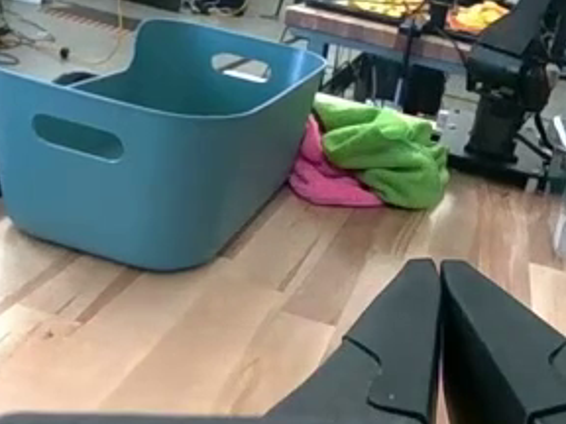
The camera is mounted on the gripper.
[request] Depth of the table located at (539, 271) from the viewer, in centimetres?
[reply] 52.8 cm
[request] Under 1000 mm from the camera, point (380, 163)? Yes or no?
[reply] yes
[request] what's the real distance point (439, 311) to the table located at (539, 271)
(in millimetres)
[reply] 490 mm
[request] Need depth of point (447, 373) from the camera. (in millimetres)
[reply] 90 mm
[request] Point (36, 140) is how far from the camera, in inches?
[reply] 16.5 in
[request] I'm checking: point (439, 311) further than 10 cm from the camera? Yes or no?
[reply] no
